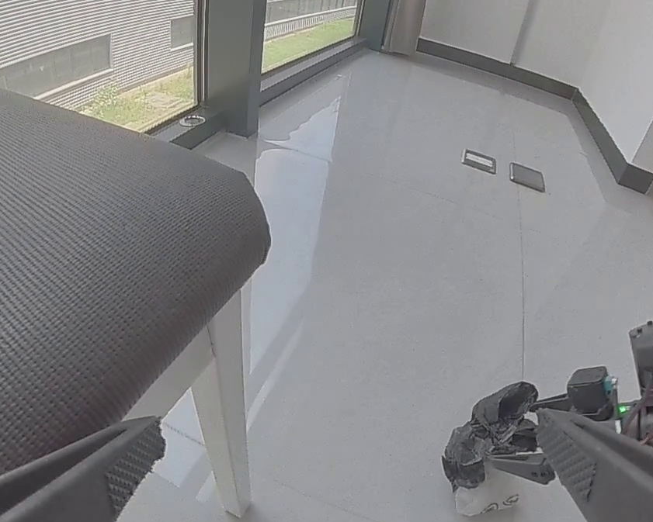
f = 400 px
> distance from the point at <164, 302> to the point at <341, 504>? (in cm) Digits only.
46.0
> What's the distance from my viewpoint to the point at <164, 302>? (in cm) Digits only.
11.5
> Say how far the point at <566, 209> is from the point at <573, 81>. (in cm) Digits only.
165.2
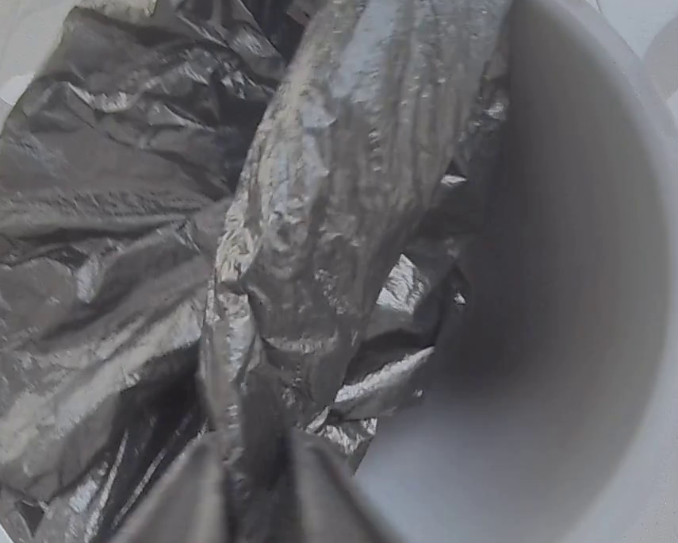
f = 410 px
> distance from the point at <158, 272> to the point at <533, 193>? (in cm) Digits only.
11.3
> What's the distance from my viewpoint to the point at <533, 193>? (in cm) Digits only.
11.8
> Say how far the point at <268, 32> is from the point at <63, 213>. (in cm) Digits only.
8.7
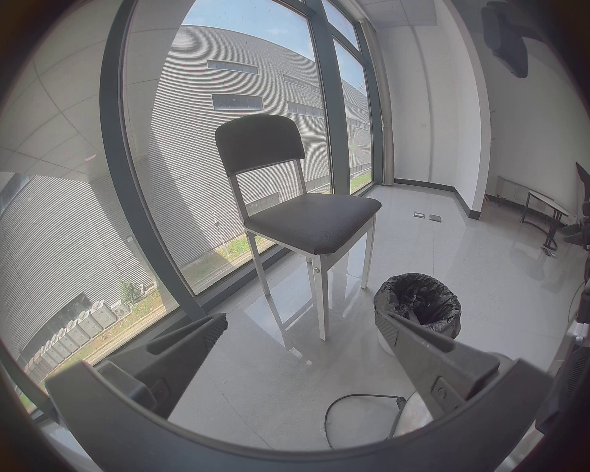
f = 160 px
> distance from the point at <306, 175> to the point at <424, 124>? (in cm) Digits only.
241.5
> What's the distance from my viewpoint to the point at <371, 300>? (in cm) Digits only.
66.1
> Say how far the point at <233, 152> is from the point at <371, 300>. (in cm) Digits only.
82.5
